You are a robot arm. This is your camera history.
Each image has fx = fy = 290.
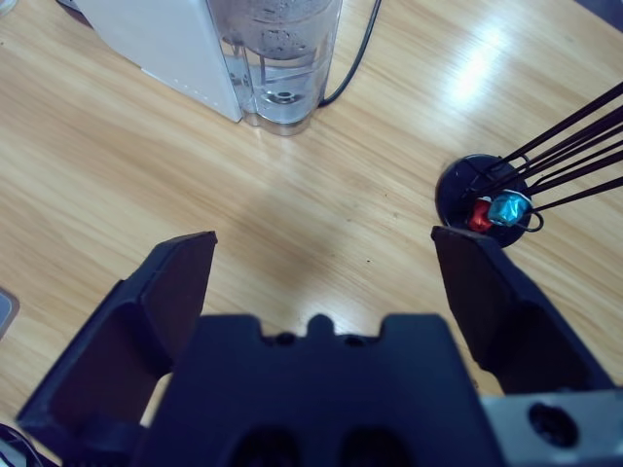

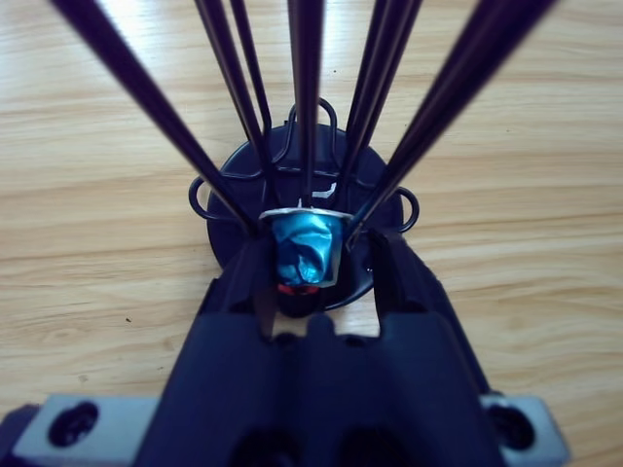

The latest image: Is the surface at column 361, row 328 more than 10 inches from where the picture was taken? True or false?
false

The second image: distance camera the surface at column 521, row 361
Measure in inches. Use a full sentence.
The camera's distance to the surface at column 521, row 361 comes out to 6.7 inches.

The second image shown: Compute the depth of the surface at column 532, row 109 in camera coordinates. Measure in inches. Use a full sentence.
In camera coordinates, the surface at column 532, row 109 has a depth of 7.8 inches.

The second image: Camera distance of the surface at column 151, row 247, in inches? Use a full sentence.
Measured from the camera, the surface at column 151, row 247 is 6.5 inches away.

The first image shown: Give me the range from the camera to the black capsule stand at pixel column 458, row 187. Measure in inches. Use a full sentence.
In camera coordinates, the black capsule stand at pixel column 458, row 187 has a depth of 12.6 inches.

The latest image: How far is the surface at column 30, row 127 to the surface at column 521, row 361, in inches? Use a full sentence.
The surface at column 30, row 127 and the surface at column 521, row 361 are 12.9 inches apart.

